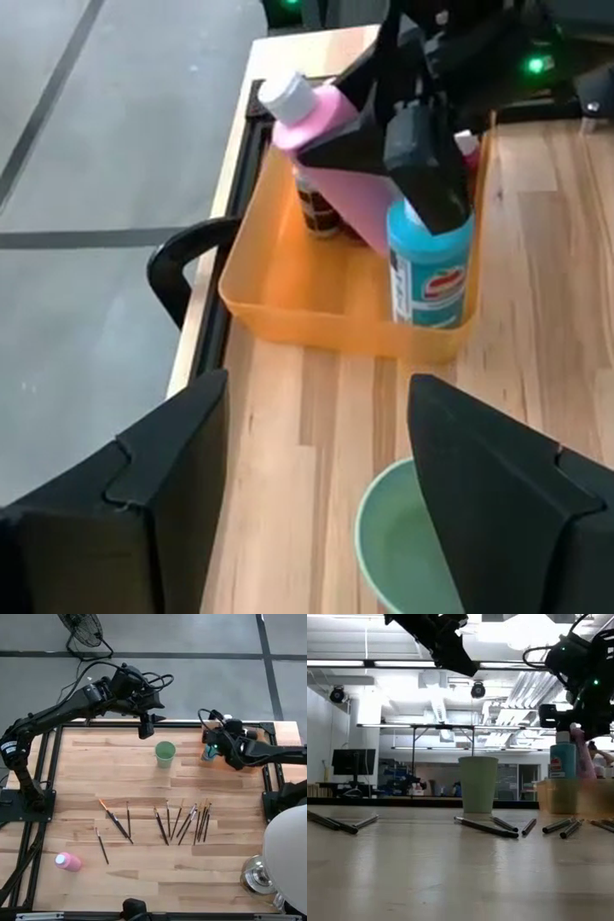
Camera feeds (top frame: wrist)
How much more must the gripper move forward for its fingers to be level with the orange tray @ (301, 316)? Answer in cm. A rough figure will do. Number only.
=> 28
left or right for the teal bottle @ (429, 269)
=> right
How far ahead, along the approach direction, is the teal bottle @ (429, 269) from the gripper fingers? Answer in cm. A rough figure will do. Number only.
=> 22
